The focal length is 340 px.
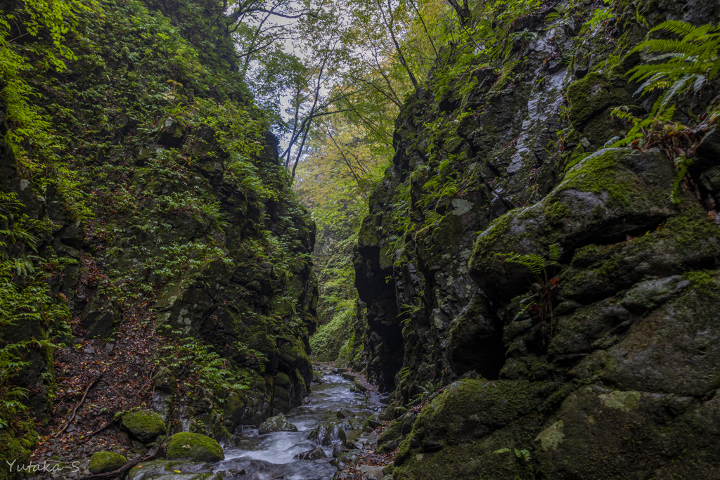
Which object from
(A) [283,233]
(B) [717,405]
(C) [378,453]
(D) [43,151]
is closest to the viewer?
(B) [717,405]

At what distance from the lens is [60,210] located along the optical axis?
8172 mm

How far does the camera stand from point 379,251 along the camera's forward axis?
14602mm

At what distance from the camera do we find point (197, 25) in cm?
1858

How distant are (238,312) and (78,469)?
583 centimetres

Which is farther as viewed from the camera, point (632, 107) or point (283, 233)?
point (283, 233)

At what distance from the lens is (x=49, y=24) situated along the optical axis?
31.4 ft

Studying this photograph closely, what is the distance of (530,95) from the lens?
23.4 feet

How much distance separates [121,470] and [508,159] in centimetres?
905

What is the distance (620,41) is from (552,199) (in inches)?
130

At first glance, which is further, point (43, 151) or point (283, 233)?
point (283, 233)

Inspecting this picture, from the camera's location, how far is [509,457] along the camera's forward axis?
2.64 meters

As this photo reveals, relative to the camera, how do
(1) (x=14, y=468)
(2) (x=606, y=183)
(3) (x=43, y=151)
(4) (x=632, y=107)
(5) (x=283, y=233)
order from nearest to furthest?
(2) (x=606, y=183) < (4) (x=632, y=107) < (1) (x=14, y=468) < (3) (x=43, y=151) < (5) (x=283, y=233)

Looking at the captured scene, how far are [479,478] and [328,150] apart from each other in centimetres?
2334

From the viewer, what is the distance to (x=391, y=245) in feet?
41.8

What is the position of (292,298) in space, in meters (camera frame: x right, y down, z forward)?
(-2.96, 2.55, 14.62)

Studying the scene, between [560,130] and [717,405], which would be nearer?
[717,405]

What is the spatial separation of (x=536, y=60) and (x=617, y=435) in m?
7.59

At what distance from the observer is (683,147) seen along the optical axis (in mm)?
2852

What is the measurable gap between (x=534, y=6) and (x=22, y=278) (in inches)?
480

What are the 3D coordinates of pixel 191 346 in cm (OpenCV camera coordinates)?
(-445, 283, 886)

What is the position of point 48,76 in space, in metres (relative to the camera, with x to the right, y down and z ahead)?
(-9.63, -5.07, 10.38)

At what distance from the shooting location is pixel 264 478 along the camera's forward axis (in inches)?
266
